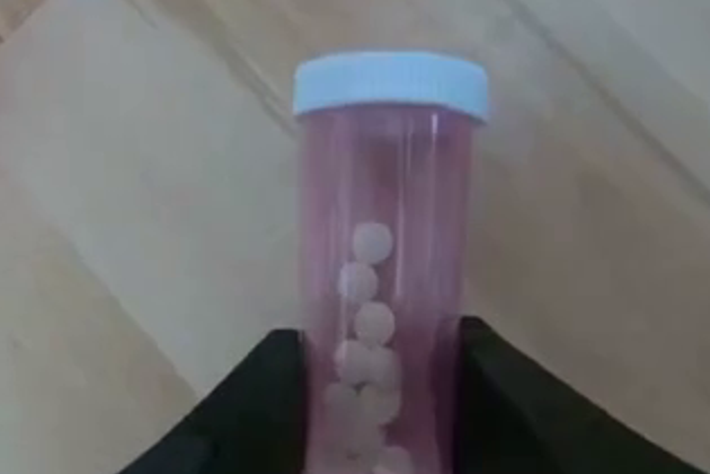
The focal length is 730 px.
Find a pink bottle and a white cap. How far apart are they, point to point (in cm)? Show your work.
Pink bottle: pixel (391, 107), depth: about 9.5 cm
White cap: pixel (352, 77), depth: about 9.4 cm
Gap in the image plane: about 0.6 cm
Depth gap = 9.5 - 9.4 = 0.1 cm
Straight-line distance = sqrt(gap in the image plane^2 + depth gap^2) = sqrt(0.6^2 + 0.1^2) = 0.6 cm
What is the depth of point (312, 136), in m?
0.103
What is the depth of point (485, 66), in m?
0.107
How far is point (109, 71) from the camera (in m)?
0.113
